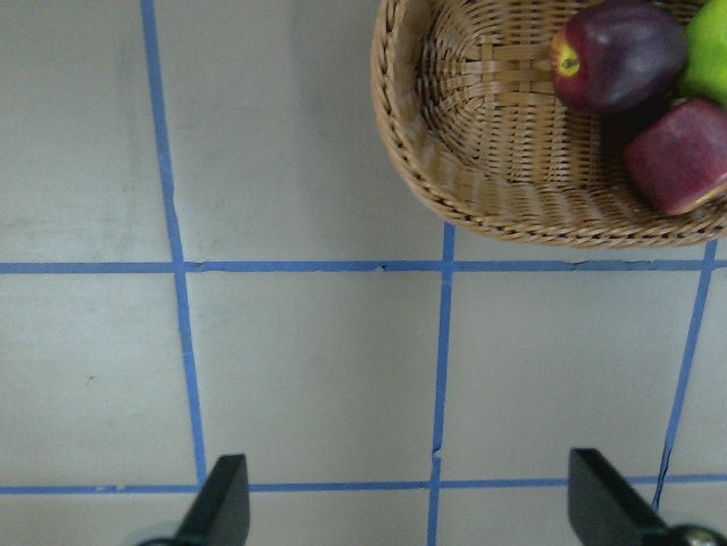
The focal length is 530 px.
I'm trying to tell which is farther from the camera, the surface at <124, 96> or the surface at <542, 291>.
The surface at <542, 291>.
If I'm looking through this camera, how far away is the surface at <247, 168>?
43.7 cm.
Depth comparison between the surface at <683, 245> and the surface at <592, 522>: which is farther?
The surface at <683, 245>.
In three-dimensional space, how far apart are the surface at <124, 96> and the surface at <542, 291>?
39.0 cm.
